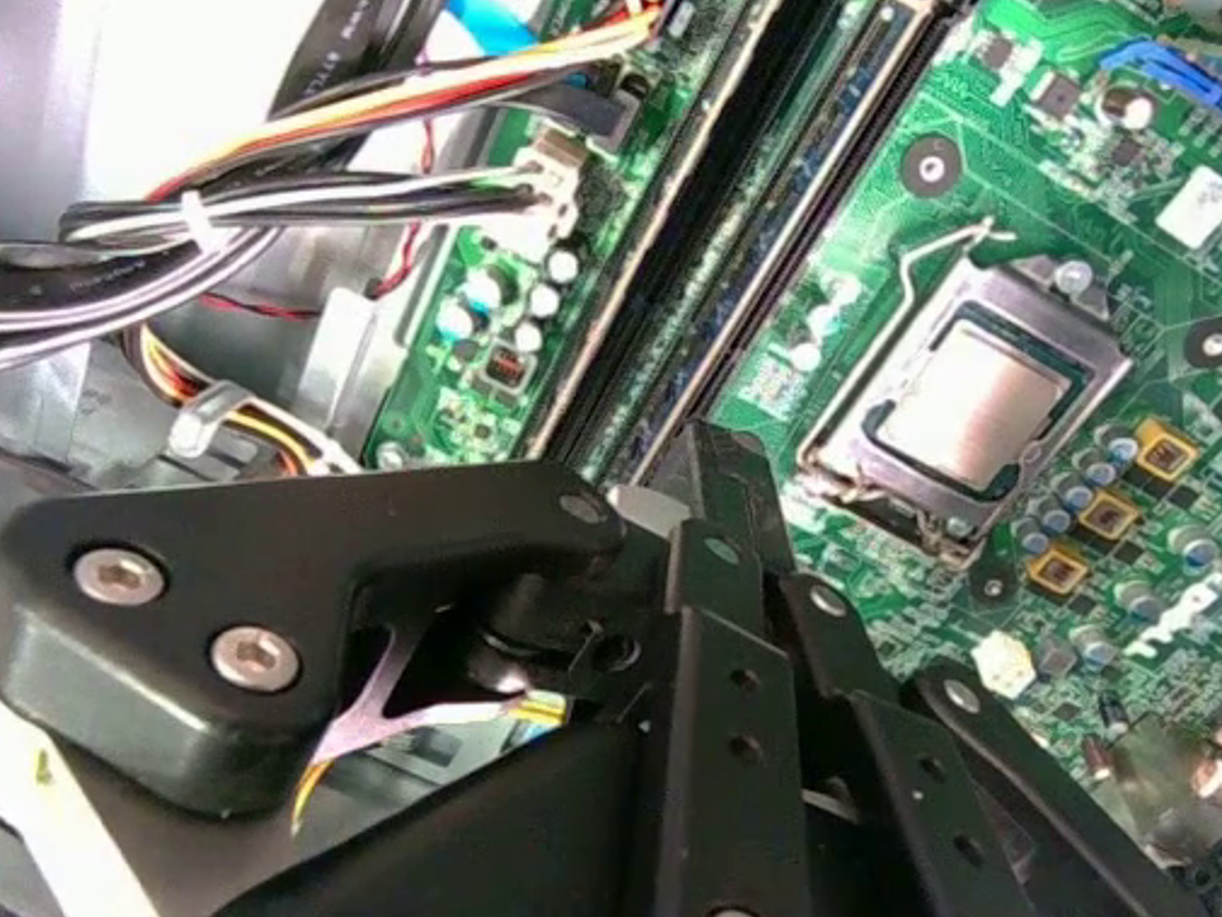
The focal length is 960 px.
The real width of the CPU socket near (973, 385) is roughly 6.8 centimetres.
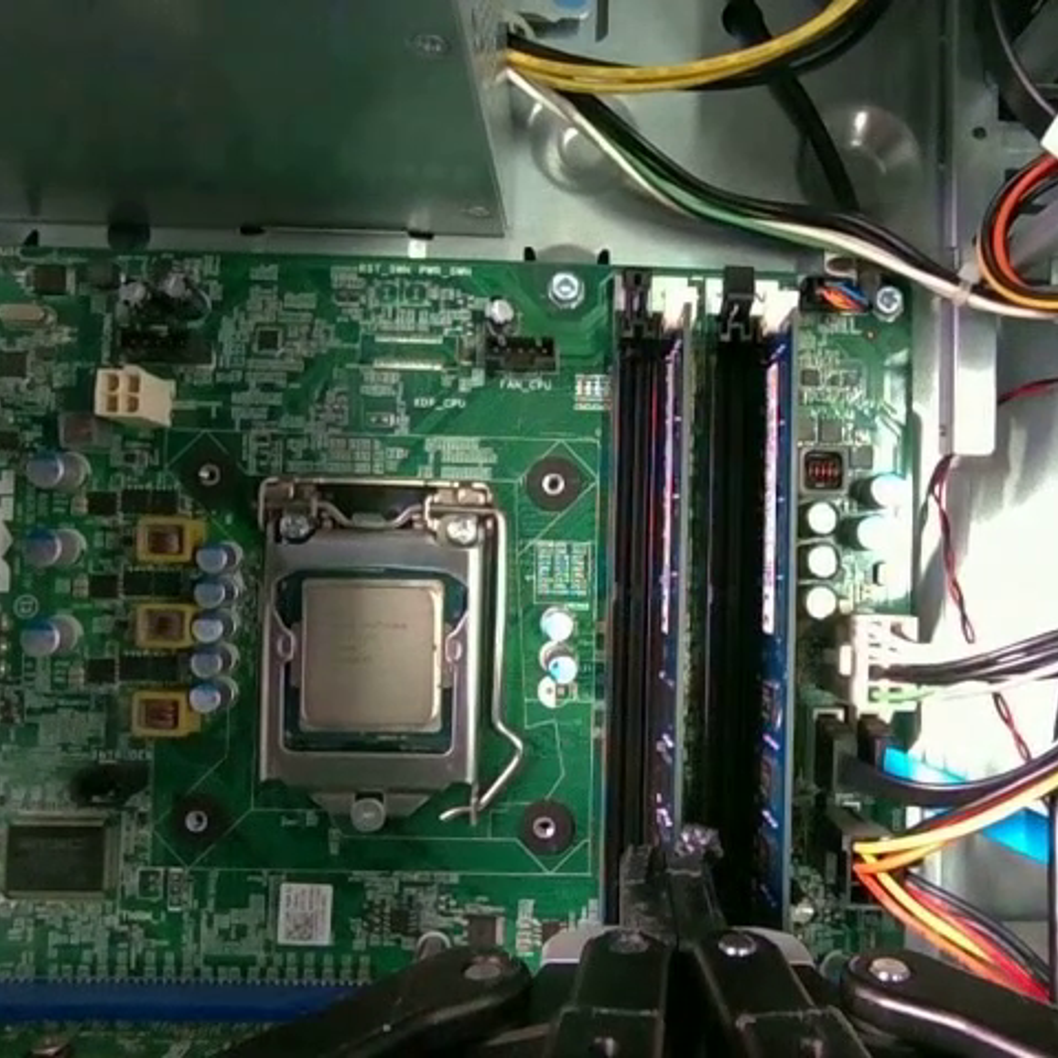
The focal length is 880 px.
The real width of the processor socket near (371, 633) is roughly 3.0 centimetres.
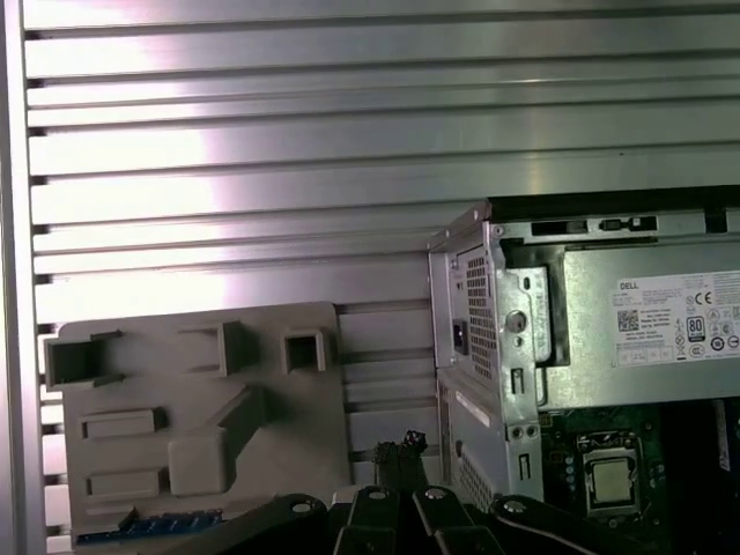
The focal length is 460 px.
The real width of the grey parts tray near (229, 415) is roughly 15.4 centimetres.
